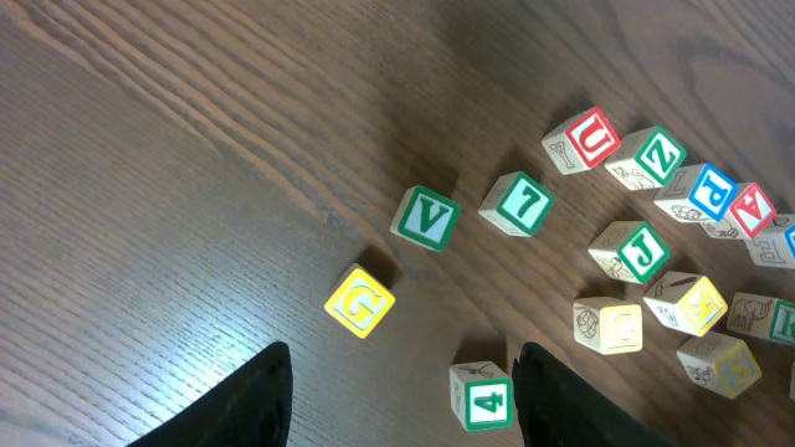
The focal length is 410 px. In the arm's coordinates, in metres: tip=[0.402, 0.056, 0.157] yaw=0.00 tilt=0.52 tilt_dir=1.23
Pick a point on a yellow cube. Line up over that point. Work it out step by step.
Yellow cube: at (360, 303)
Spot straight below the gripper: (353, 290)
Error right in the picture ~ 0.005 m
Error up in the picture ~ -0.008 m
Picture right, in the arm's axes = (cos(yaw), sin(yaw)) = (cos(0.00), sin(0.00)) = (1.000, 0.000)
Picture up, in the arm's axes = (-sin(yaw), cos(yaw)) = (0.000, 1.000)
Move = error right * picture right + error up * picture up = 0.005 * (1.000, 0.000) + (-0.008) * (0.000, 1.000) = (0.005, -0.008) m
Target = tip + move = (0.402, 0.056) + (0.005, -0.008) = (0.407, 0.048) m
Length of the move = sqrt(0.005**2 + (-0.008)**2) = 0.009 m
Lined up already (within 0.02 m)? 0.009 < 0.02, so yes
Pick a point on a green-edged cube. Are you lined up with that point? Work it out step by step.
Green-edged cube: at (517, 204)
Spot straight below the gripper: (353, 290)
Error right in the picture ~ 0.098 m
Error up in the picture ~ 0.051 m
Picture right, in the arm's axes = (cos(yaw), sin(yaw)) = (cos(0.00), sin(0.00)) = (1.000, 0.000)
Picture up, in the arm's axes = (-sin(yaw), cos(yaw)) = (0.000, 1.000)
Move = error right * picture right + error up * picture up = 0.098 * (1.000, 0.000) + 0.051 * (0.000, 1.000) = (0.098, 0.051) m
Target = tip + move = (0.402, 0.056) + (0.098, 0.051) = (0.500, 0.107) m
Length of the move = sqrt(0.098**2 + 0.051**2) = 0.110 m
Lined up (within 0.02 m)? 0.110 >= 0.02, so no
